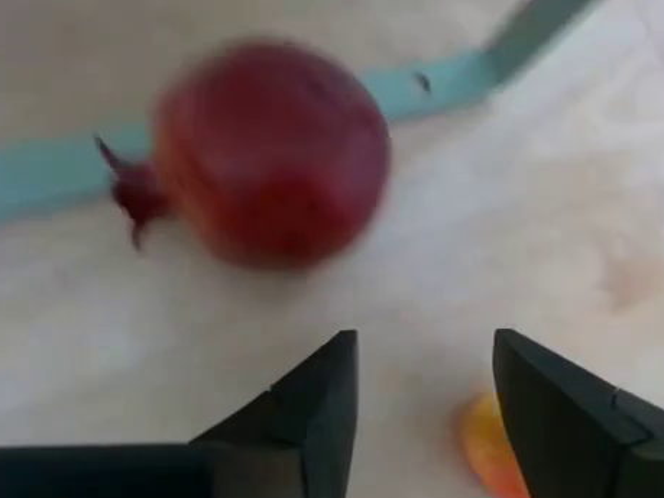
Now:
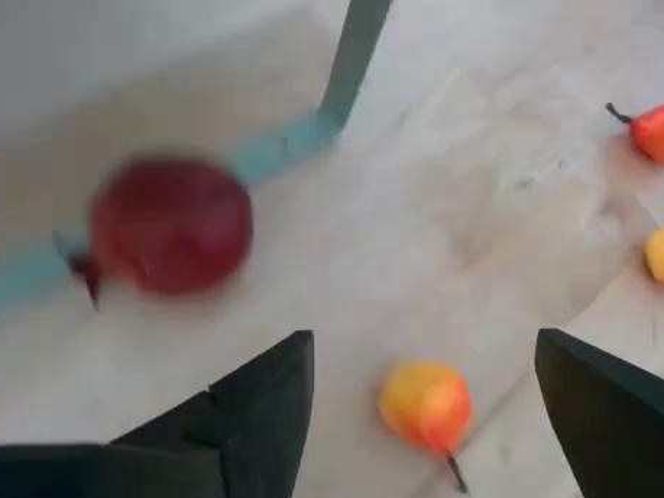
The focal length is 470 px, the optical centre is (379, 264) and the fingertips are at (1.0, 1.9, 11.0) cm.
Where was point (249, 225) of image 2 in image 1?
[383, 181]
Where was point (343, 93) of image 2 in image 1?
[523, 39]
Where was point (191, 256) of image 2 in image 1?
[300, 207]
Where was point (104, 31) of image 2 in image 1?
out of view
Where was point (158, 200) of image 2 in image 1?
[273, 112]
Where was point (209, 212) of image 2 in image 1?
[341, 148]
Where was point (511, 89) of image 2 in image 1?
out of view
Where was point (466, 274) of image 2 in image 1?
[613, 318]
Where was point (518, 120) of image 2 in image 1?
out of view
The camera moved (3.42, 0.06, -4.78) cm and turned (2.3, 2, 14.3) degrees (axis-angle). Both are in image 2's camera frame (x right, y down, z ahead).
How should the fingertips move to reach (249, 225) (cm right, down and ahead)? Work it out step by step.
Match in image 1: (383, 181)
Lens distortion: small
Corrected for the turn = (383, 181) rotated by (-2.3, -2, -14.3) degrees = (349, 204)
Shift in x = 349 - 249 = 100 px
Pixels from centre = 349 - 379 = -30 px
Depth = (focal length * move right - pixels from centre * move ahead) / shift = (470 * 3.42 - (-30) * (-4.78)) / 100 = (1607.4 - 143.4) / 100 = 1464 / 100 = 14.6 cm
Right of the camera = (x - centre x) * depth / focal length = (249 - 379) * 14.6 / 470 = -4.0 cm
Down from the camera = (y - centre y) * depth / focal length = (225 - 264) * 14.6 / 470 = -1.2 cm
From the fingertips = (right, down, depth) - fingertips = (-4.0, -1.2, 14.6) - (1.0, 1.9, 11.0) = (-5.0, -3.1, 3.6) cm
Is that point where the fingertips would close? no
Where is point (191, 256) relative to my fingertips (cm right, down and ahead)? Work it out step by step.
Match in image 1: (300, 207)
Lens distortion: small
Corrected for the turn = (300, 207) rotated by (-2.3, -2, -14.3) degrees = (274, 249)
Shift in x = 274 - 191 = 83 px
Pixels from centre = 274 - 379 = -105 px
Depth = (focal length * move right - pixels from centre * move ahead) / shift = (470 * 3.42 - (-105) * (-4.78)) / 83 = (1607.4 - 501.9) / 83 = 1105.5 / 83 = 13.3 cm
Right of the camera = (x - centre x) * depth / focal length = (191 - 379) * 13.3 / 470 = -5.3 cm
Down from the camera = (y - centre y) * depth / focal length = (256 - 264) * 13.3 / 470 = -0.2 cm
From the fingertips = (right, down, depth) - fingertips = (-5.3, -0.2, 13.3) - (1.0, 1.9, 11.0) = (-6.3, -2.1, 2.3) cm
Is that point where the fingertips would close? no
